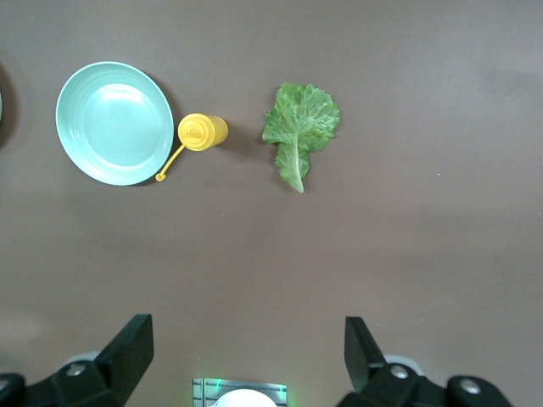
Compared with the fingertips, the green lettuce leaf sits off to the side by 61 millimeters right.
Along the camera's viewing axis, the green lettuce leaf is 530 millimeters out.
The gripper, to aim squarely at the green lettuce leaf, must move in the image up.
